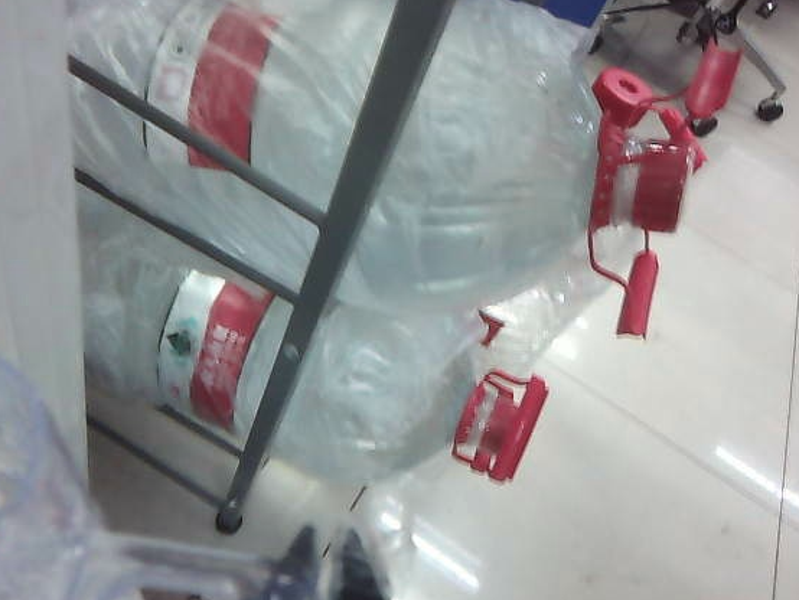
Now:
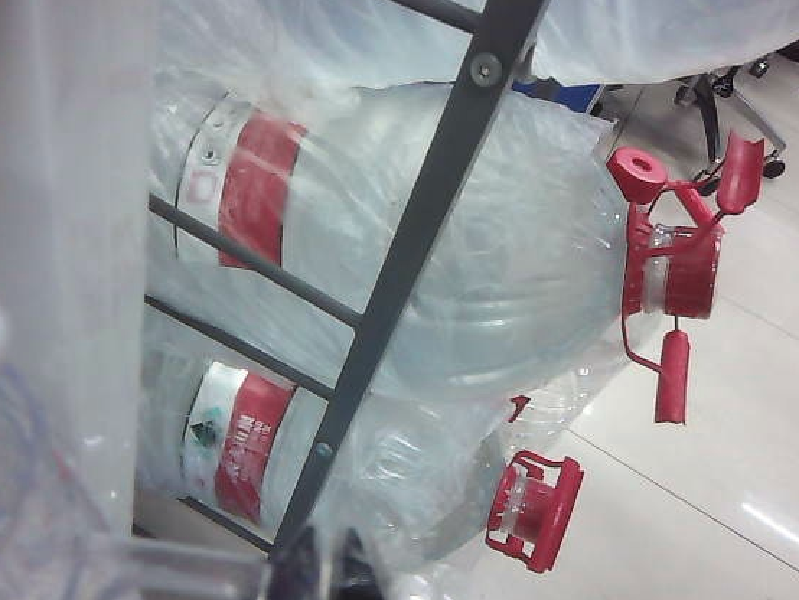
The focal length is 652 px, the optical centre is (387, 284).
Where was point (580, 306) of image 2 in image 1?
[548, 216]
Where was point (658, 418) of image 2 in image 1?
[619, 331]
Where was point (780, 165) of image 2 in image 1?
[779, 108]
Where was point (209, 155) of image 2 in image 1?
[179, 50]
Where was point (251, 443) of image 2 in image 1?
[226, 353]
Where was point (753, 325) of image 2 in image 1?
[736, 266]
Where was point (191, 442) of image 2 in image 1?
[166, 351]
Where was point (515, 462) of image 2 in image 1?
[485, 381]
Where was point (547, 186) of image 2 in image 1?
[520, 91]
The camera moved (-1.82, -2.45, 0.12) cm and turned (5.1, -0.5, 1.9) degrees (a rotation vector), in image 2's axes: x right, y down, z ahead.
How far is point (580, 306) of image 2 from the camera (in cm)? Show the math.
Same point in image 1: (548, 216)
Lens distortion: small
Corrected for the turn = (548, 216) rotated by (-5.1, 0.5, -1.9) degrees = (552, 269)
Disparity in y = 269 - 306 = -37 px
Pixels from centre = 269 - 284 = -15 px
Depth = (focal length * move down - pixels from centre * move ahead) / disparity = (652 * (-2.45) - (-15) * 0.12) / (-37) = (-1597.4 - (-1.8)) / (-37) = -1595.6 / (-37) = 43.1 cm
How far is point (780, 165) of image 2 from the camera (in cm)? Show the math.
Same point in image 1: (779, 108)
Lens distortion: small
Corrected for the turn = (779, 108) rotated by (-5.1, 0.5, -1.9) degrees = (774, 156)
Disparity in y = 156 - 165 = -9 px, too small to triangulate
Estimated depth: about 187.8 cm
